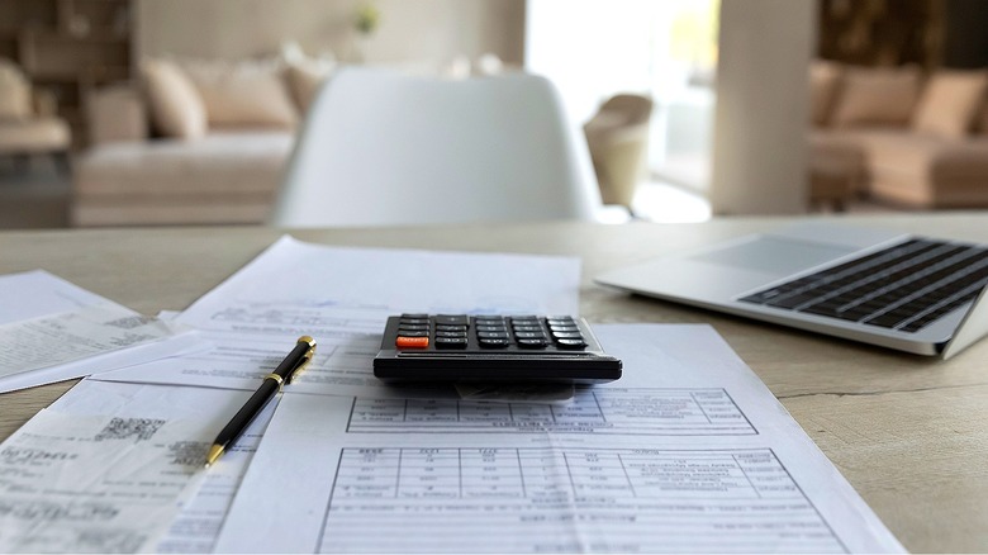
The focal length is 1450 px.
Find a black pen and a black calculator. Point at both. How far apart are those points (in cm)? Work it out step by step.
Black pen: at (264, 395), depth ≈ 79.0 cm
Black calculator: at (493, 350), depth ≈ 82.7 cm
Offset across the image ≈ 12.7 cm
Depth offset = 82.7 - 79.0 = 3.7 cm
Straight-line distance = √(offset across the image² + depth offset²) = √(12.7² + 3.7²) = 13.2 cm
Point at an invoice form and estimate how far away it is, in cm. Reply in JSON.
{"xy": [346, 309], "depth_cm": 99.9}
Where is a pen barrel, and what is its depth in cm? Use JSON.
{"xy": [248, 412], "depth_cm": 77.2}
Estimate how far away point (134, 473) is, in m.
0.719
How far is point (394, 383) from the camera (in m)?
0.828
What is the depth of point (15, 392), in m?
0.820
